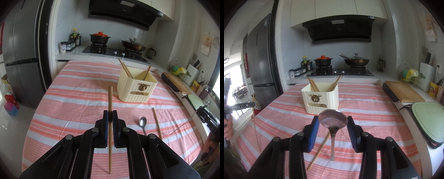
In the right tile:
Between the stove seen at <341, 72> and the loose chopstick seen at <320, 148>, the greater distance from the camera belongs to the stove.
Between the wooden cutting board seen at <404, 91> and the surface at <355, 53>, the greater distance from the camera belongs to the surface at <355, 53>.
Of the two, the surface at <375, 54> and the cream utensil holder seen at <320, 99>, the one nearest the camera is the cream utensil holder seen at <320, 99>.
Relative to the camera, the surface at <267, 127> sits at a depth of 12.3 in.
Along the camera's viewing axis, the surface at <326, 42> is 45.4 in out.
